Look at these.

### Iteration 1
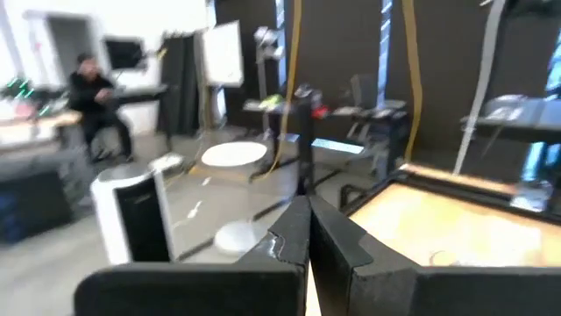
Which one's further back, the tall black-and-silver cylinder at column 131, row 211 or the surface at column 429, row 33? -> the surface at column 429, row 33

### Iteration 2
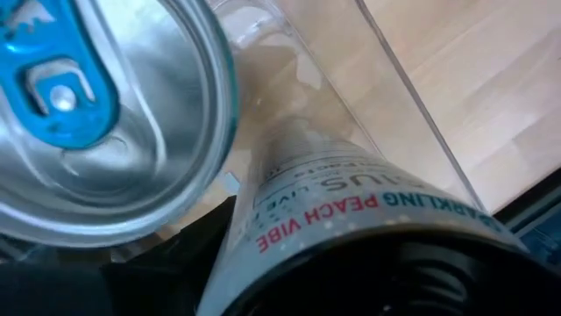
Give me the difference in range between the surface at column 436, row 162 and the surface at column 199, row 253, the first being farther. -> 0.15m
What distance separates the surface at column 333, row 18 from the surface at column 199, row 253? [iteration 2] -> 0.17m
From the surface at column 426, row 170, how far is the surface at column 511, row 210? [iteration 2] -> 0.08m
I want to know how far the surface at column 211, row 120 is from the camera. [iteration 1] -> 5.18m
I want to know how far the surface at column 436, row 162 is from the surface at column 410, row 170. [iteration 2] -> 0.02m
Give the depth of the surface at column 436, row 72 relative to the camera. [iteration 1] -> 2.75m
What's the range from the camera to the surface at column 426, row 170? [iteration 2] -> 0.21m
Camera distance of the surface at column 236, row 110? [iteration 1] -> 4.92m
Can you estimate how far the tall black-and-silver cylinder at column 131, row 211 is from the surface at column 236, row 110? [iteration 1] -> 4.32m
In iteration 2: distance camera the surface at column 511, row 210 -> 0.23m
